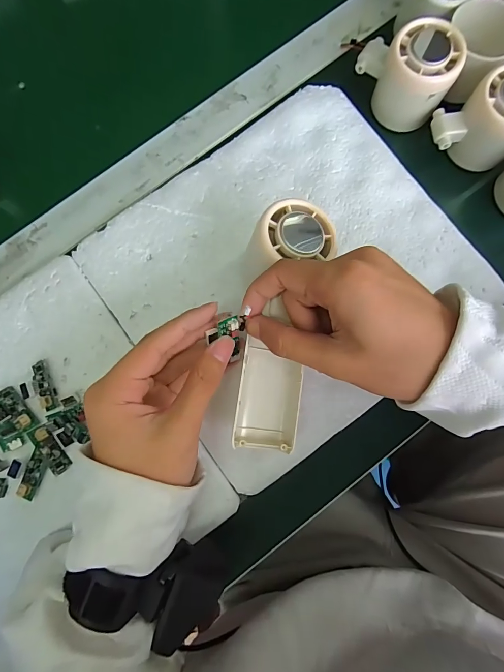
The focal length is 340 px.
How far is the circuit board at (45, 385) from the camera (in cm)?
26.5
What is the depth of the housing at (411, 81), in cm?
27.6
